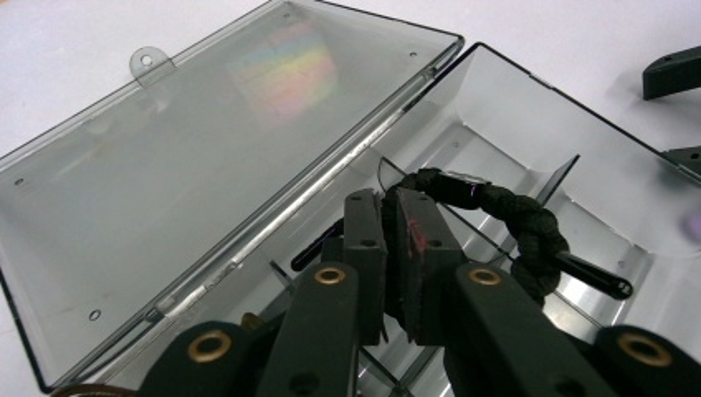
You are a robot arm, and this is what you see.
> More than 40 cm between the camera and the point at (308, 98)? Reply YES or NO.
NO.
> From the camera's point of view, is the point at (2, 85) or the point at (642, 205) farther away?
The point at (2, 85).
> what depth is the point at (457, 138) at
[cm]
17.9 cm.
